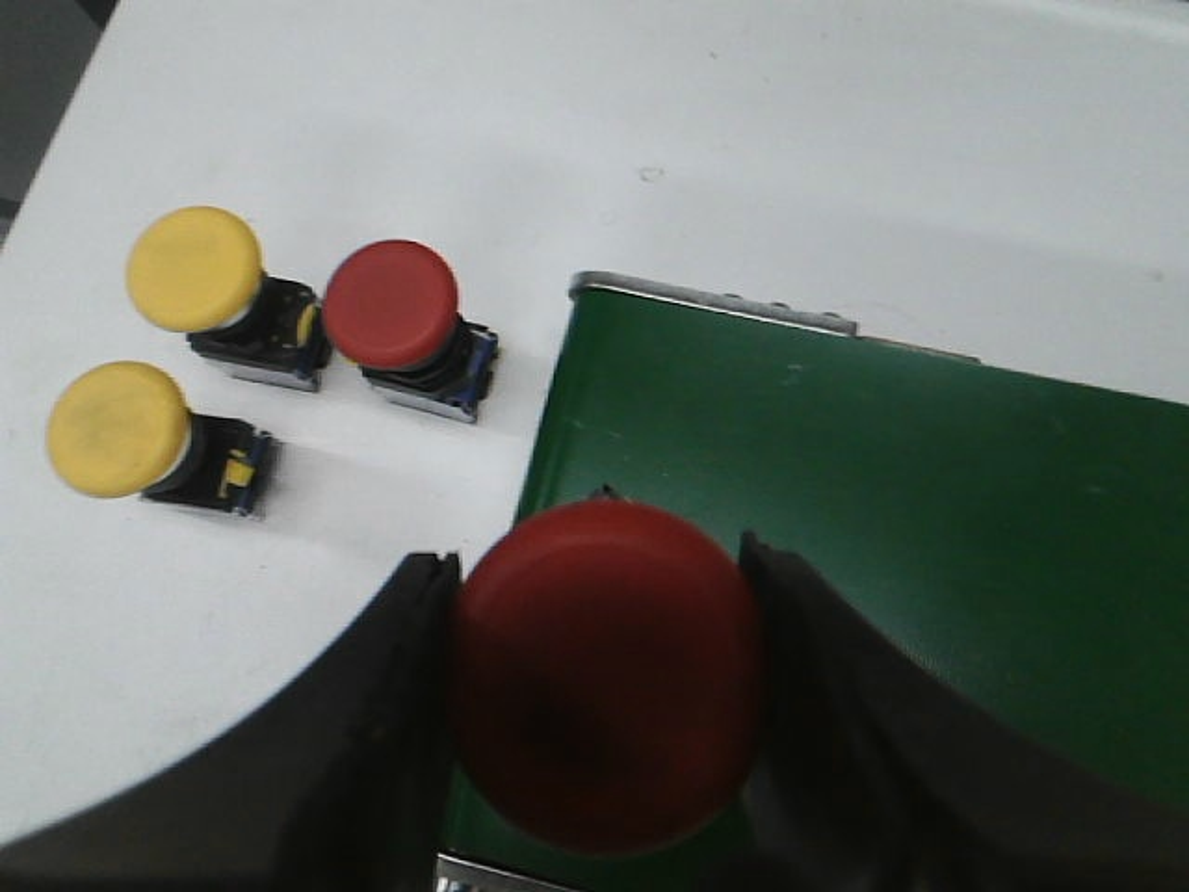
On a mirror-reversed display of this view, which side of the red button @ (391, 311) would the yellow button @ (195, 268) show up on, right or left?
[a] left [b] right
b
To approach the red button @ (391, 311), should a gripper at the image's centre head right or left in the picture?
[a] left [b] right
a
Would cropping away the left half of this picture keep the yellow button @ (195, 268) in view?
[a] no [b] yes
a
